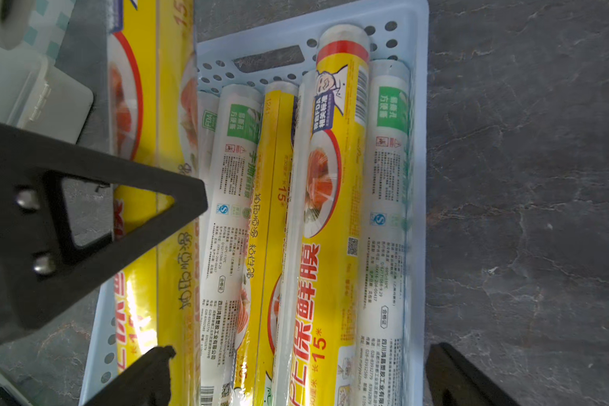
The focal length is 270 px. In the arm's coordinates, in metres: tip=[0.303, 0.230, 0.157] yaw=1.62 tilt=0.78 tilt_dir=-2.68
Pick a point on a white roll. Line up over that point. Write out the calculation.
White roll: pixel (377, 403)
Going straight down, the gripper lands at: (340, 336)
Error right in the picture ≈ 0.016 m
Error up in the picture ≈ -0.042 m
Picture right, in the arm's axes = (cos(yaw), sin(yaw)) = (cos(1.62), sin(1.62)) = (-0.049, 0.999)
Picture up, in the arm's axes = (-sin(yaw), cos(yaw)) = (-0.999, -0.049)
Move = error right × picture right + error up × picture up = 0.016 × (-0.049, 0.999) + (-0.042) × (-0.999, -0.049) = (0.041, 0.018) m
New position = tip + move = (0.303, 0.230) + (0.041, 0.018) = (0.344, 0.248) m
Distance to move = √(0.041² + 0.018²) = 0.045 m
Lined up to begin with (within 0.02 m)? 0.045 ≥ 0.02, so no
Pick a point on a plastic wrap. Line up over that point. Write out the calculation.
Plastic wrap: pixel (150, 45)
Going straight down, the gripper lands at: (340, 336)
Error right in the picture ≈ -0.070 m
Error up in the picture ≈ 0.133 m
Picture right, in the arm's axes = (cos(yaw), sin(yaw)) = (cos(1.62), sin(1.62)) = (-0.049, 0.999)
Picture up, in the arm's axes = (-sin(yaw), cos(yaw)) = (-0.999, -0.049)
Move = error right × picture right + error up × picture up = -0.070 × (-0.049, 0.999) + 0.133 × (-0.999, -0.049) = (-0.129, -0.076) m
New position = tip + move = (0.303, 0.230) + (-0.129, -0.076) = (0.174, 0.154) m
Distance to move = √((-0.129)² + (-0.076)²) = 0.150 m
Lined up to begin with (within 0.02 m)? 0.150 ≥ 0.02, so no
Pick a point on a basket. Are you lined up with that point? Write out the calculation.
Basket: pixel (393, 16)
Going straight down, the gripper lands at: (340, 336)
Error right in the picture ≈ 0.045 m
Error up in the picture ≈ 0.196 m
Picture right, in the arm's axes = (cos(yaw), sin(yaw)) = (cos(1.62), sin(1.62)) = (-0.049, 0.999)
Picture up, in the arm's axes = (-sin(yaw), cos(yaw)) = (-0.999, -0.049)
Move = error right × picture right + error up × picture up = 0.045 × (-0.049, 0.999) + 0.196 × (-0.999, -0.049) = (-0.198, 0.035) m
New position = tip + move = (0.303, 0.230) + (-0.198, 0.035) = (0.105, 0.265) m
Distance to move = √((-0.198)² + 0.035²) = 0.201 m
Lined up (within 0.02 m)? 0.201 ≥ 0.02, so no
